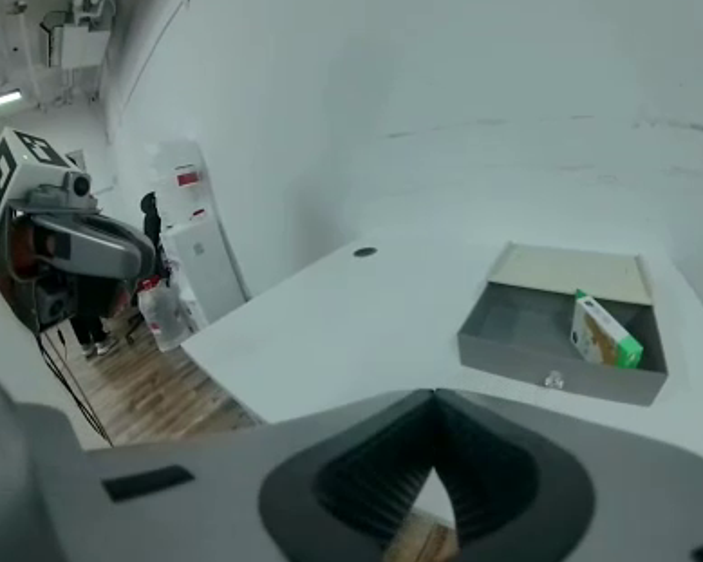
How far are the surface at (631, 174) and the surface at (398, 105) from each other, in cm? 56.2
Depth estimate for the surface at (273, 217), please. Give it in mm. 1138
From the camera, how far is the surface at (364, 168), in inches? 29.4
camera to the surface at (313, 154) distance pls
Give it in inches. 33.4
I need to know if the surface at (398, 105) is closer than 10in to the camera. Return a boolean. False
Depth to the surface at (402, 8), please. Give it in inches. 18.4
